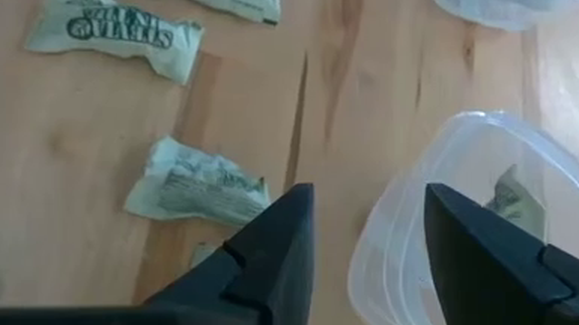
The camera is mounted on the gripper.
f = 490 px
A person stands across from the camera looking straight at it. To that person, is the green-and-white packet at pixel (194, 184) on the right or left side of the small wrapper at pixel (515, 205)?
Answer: right
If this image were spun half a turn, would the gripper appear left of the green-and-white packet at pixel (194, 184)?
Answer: yes
